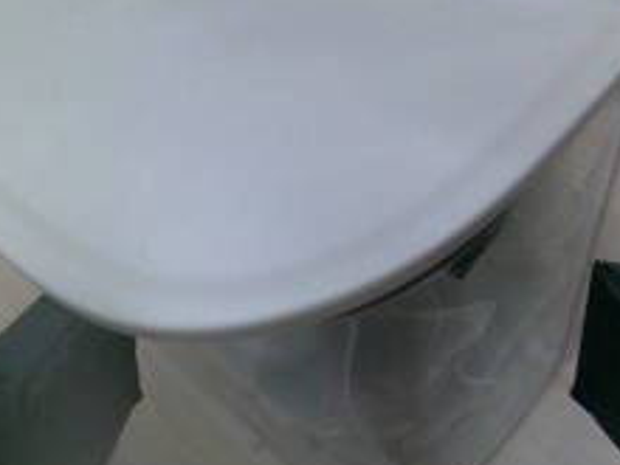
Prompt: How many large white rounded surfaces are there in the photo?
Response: Just one.

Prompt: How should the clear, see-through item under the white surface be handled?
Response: Gently, without squeezing hard.

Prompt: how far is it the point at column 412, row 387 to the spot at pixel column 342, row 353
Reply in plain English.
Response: The straight-line distance between the point at column 412, row 387 and the spot at pixel column 342, row 353 is 2.0 cm.

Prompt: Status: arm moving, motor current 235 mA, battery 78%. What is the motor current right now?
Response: The motor current is 235 mA.

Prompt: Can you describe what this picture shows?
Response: A close-up, slightly blurry view of a smooth white rounded surface above a clear, see-through container or plastic material, with dark gripper parts at the lower left and right edges.

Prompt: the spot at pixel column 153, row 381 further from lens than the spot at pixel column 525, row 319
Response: Yes

